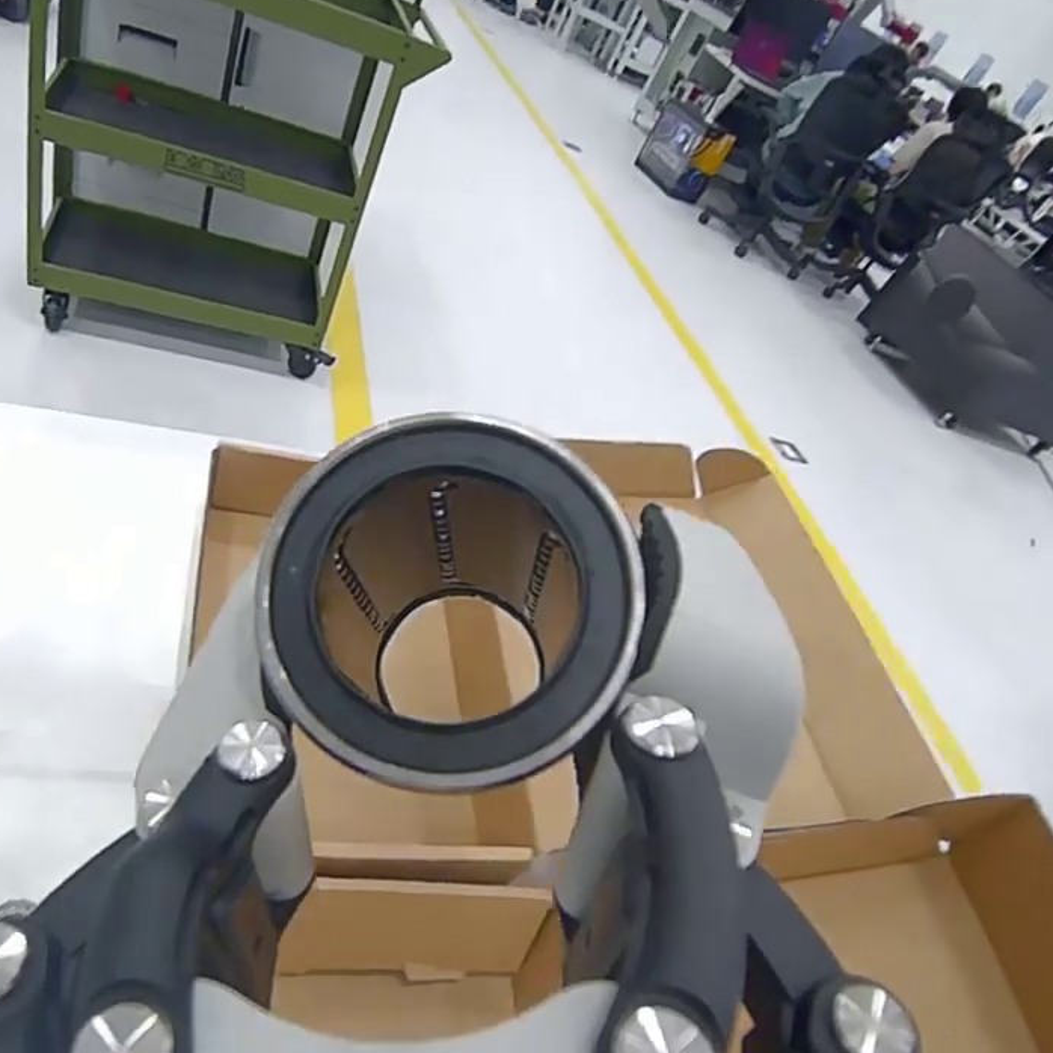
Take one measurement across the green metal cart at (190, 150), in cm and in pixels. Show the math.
True span ≈ 63.7 cm
Edges: (30, 92), (362, 213)
Span in the image = √((362 - 30)² + (213 - 92)²) = 353 px
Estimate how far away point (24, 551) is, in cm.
52.7
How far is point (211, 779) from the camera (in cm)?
8.6
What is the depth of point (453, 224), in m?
2.640
